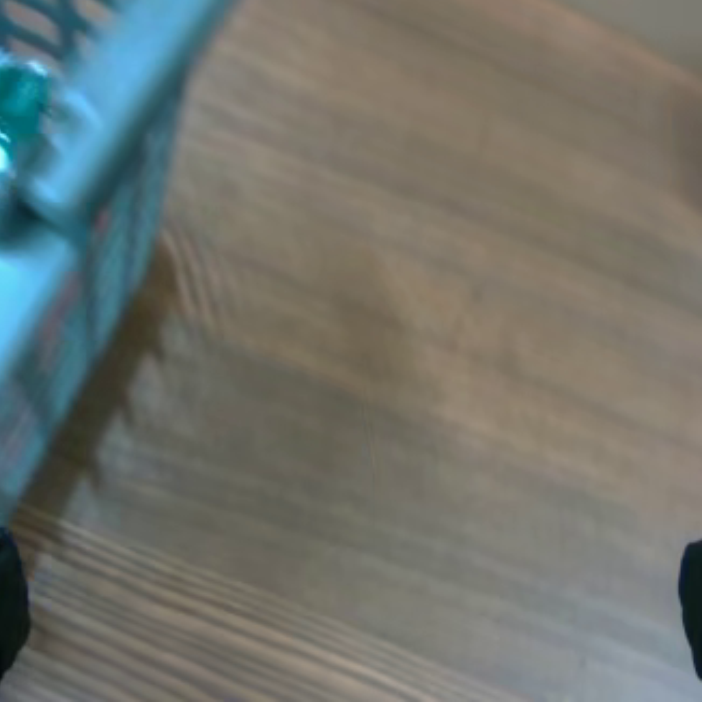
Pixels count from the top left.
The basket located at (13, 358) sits 6.6 centimetres from the gripper's fingertips.
